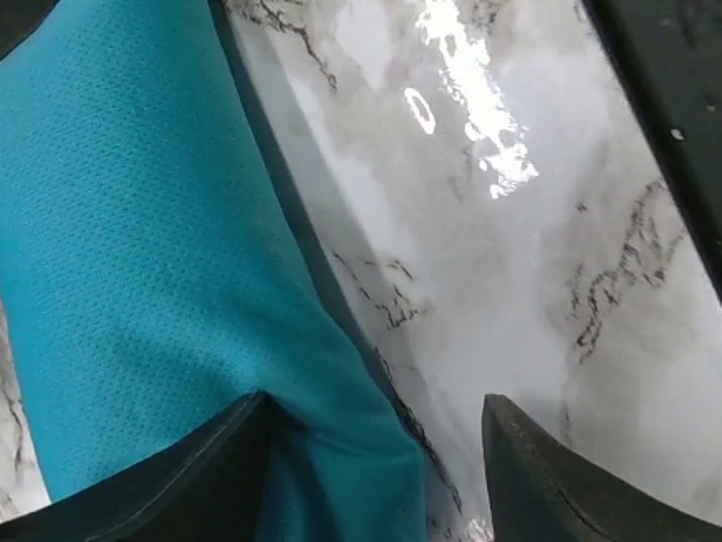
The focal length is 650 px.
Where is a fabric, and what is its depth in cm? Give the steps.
Pixel: (161, 302)
Edges: (11, 321), (274, 196)
Size in the image = √((274 - 11)² + (321 - 196)²) = 291 px
Physical size ≈ 7.1 cm
Distance = focal length × physical size / size in the image = 650 × 7.1 / 291 = 15.9 cm
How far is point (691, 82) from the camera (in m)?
0.131
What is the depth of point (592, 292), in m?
0.146
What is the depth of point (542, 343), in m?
0.152
